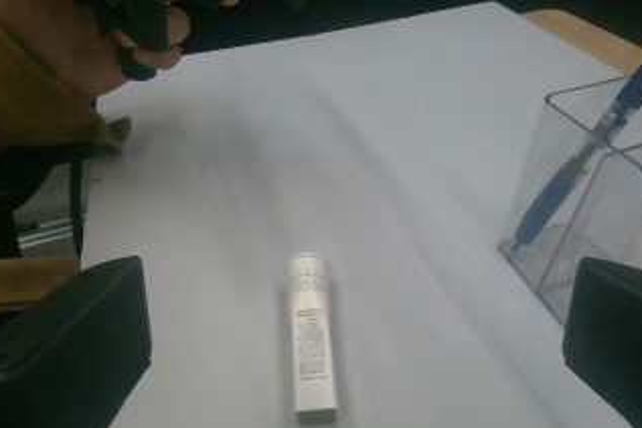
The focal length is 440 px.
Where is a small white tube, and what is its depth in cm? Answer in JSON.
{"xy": [314, 396], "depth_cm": 19.6}
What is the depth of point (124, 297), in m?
0.078
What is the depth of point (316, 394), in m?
0.196
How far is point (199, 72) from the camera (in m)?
0.479
